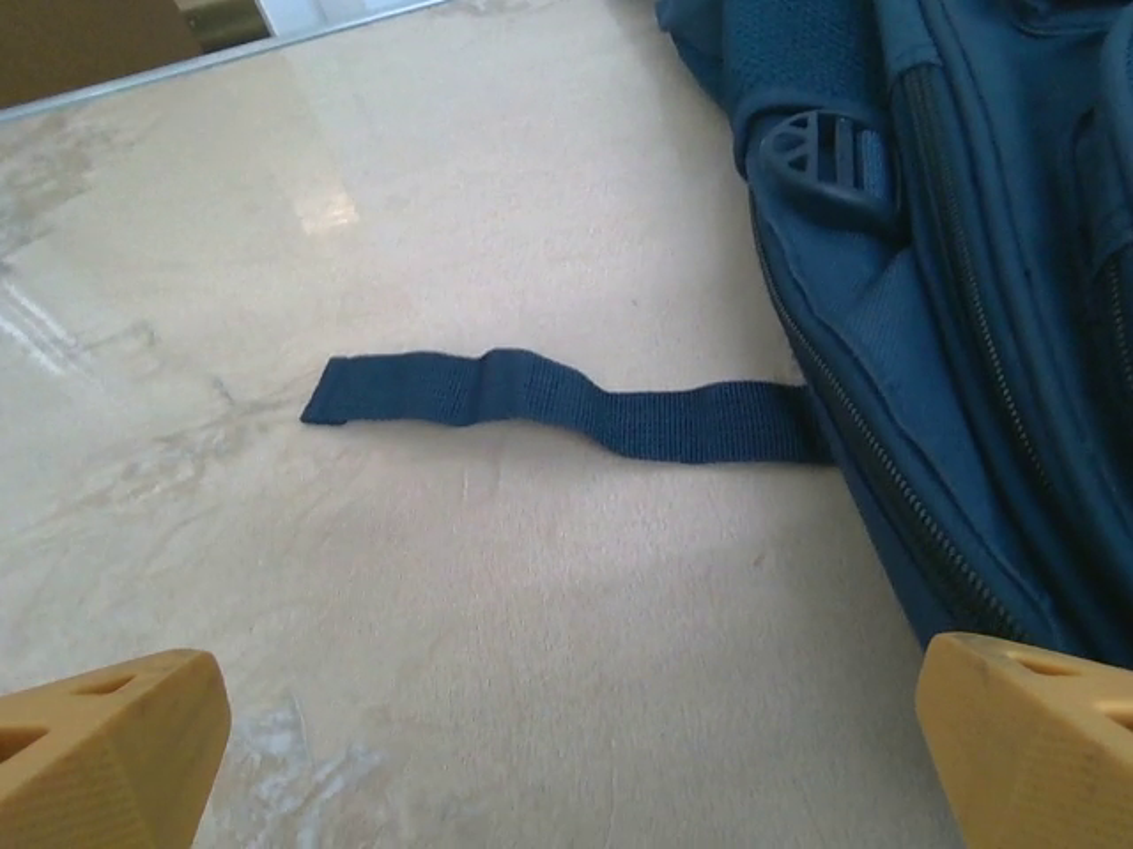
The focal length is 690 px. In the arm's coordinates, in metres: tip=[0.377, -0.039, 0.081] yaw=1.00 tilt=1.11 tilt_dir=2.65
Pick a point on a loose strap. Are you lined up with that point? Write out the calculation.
Loose strap: at (549, 404)
Spot straight below the gripper: (610, 764)
Error right in the image ~ -0.012 m
Error up in the image ~ 0.086 m
Image right, in the arm's axes = (cos(yaw), sin(yaw)) = (cos(1.00), sin(1.00)) = (0.540, 0.841)
Image up, in the arm's axes = (-sin(yaw), cos(yaw)) = (-0.841, 0.540)
Move = error right * image right + error up * image up = -0.012 * (0.540, 0.841) + 0.086 * (-0.841, 0.540) = (-0.079, 0.036) m
Goal = tip + move = (0.377, -0.039) + (-0.079, 0.036) = (0.298, -0.003) m
Length of the move = sqrt((-0.079)**2 + 0.036**2) = 0.087 m
Lined up (within 0.02 m)? 0.087 >= 0.02, so no
